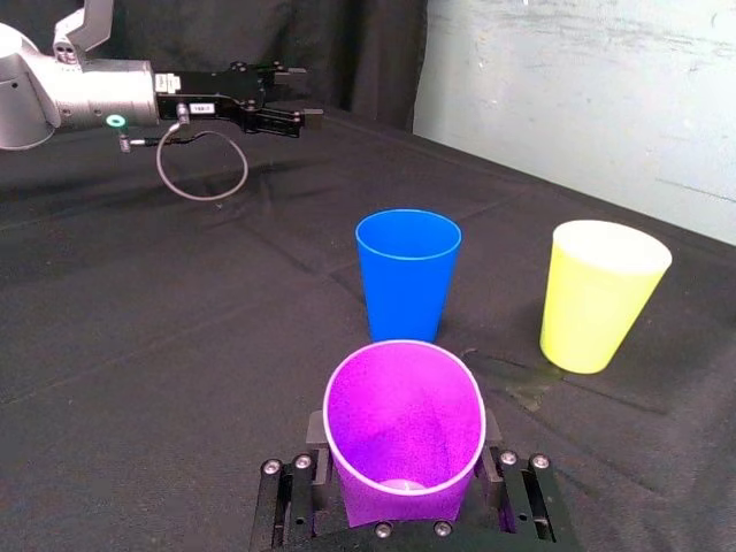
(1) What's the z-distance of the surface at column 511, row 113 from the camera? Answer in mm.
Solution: 868
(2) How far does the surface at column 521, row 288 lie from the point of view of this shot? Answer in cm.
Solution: 36.8
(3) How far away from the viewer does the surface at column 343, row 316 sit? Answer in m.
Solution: 0.336
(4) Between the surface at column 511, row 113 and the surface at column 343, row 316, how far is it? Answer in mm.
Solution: 700
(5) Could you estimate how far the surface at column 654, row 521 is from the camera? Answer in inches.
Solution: 8.3
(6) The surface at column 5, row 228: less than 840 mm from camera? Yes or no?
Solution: Yes.
